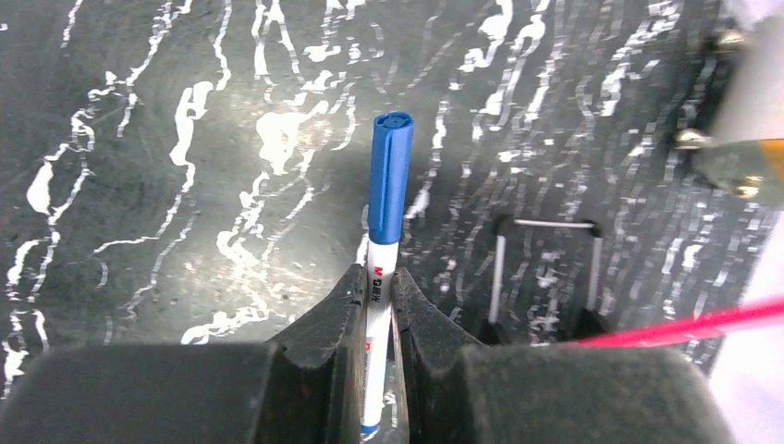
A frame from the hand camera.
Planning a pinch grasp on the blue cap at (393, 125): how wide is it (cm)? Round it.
1 cm
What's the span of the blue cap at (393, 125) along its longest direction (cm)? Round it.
4 cm
